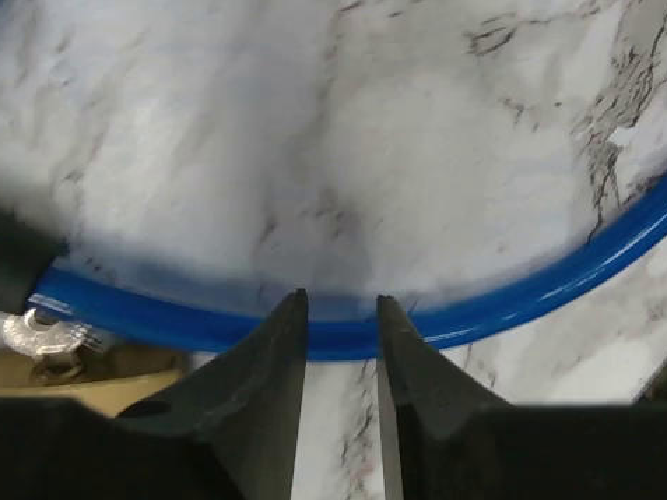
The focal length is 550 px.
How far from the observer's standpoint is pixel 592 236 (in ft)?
0.546

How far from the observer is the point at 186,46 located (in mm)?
126

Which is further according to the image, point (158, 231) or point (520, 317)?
point (520, 317)

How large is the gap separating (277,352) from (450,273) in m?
0.080

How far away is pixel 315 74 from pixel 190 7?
3.1 cm

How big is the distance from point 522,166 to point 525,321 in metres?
0.050

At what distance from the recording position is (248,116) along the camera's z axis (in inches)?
5.35

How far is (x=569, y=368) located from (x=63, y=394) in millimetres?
162

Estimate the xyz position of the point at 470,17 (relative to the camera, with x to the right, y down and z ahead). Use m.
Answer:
(0.033, -0.057, 0.131)

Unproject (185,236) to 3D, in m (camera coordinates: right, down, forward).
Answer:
(-0.040, -0.004, 0.149)

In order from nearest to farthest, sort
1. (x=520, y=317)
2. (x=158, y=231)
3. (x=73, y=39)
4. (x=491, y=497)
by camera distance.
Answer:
(x=491, y=497)
(x=73, y=39)
(x=158, y=231)
(x=520, y=317)

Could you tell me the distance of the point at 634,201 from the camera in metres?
0.162

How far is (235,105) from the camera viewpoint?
0.440 feet

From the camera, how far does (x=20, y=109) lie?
0.129 meters

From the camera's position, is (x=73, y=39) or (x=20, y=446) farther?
(x=73, y=39)

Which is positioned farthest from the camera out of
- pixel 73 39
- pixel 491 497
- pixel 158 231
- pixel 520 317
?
pixel 520 317

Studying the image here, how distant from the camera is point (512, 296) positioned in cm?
16.8

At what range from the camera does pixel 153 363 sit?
0.510 ft

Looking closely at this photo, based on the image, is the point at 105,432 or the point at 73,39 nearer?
the point at 105,432

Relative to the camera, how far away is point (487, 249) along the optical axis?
6.44 inches

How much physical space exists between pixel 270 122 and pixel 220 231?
33 millimetres

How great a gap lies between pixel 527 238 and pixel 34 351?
5.62 inches

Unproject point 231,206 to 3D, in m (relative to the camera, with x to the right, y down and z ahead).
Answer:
(-0.027, -0.012, 0.147)
